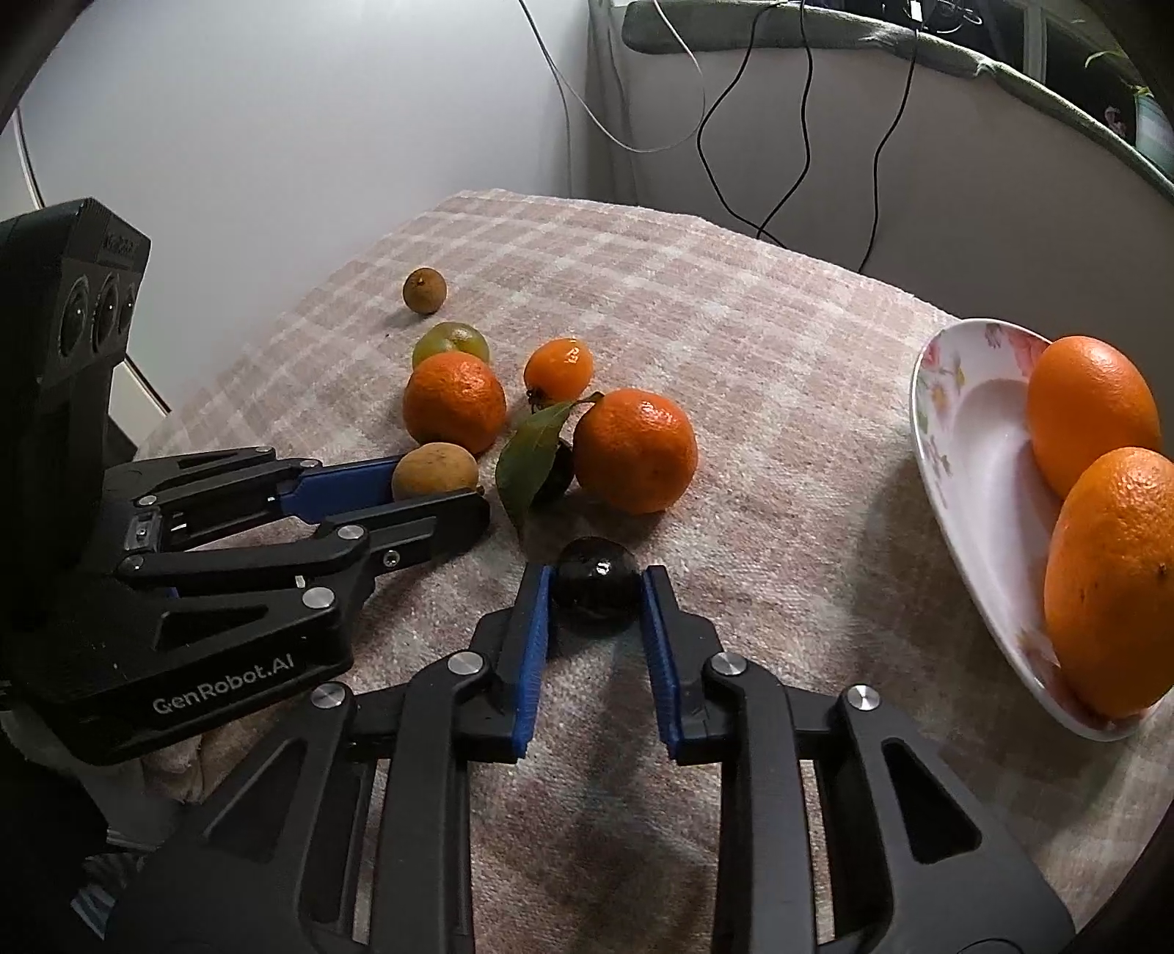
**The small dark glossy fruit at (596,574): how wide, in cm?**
2.3 centimetres

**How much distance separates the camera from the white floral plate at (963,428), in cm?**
12.5 centimetres

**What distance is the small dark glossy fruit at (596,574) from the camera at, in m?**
0.113 metres

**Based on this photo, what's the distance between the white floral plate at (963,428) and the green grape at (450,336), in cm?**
20.9 centimetres

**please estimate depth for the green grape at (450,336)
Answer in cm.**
17.9 centimetres

